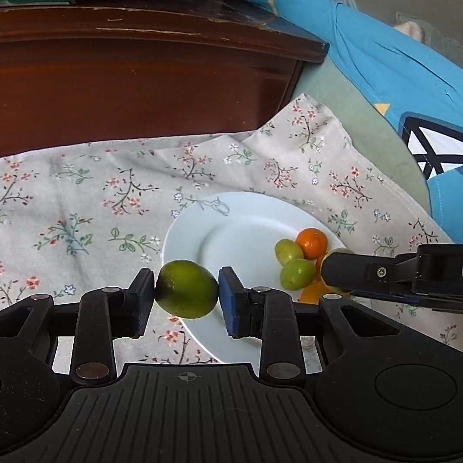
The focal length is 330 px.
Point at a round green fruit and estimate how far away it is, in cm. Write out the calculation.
Position in the image: (186, 289)
Edge pixels: (178, 317), (196, 263)
Apparent size = √((196 - 178)² + (317 - 263)²) = 57 px
True size ≈ 2.7 cm
Depth = focal length · true size / apparent size = 330 · 2.7 / 57 = 15.6 cm
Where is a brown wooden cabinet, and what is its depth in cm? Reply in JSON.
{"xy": [101, 79], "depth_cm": 30.0}
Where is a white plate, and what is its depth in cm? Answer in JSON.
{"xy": [232, 232], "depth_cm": 31.0}
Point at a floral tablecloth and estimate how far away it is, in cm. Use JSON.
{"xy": [22, 219], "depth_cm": 26.5}
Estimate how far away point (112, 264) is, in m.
0.261
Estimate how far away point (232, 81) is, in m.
0.368
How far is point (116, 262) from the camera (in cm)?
26.4
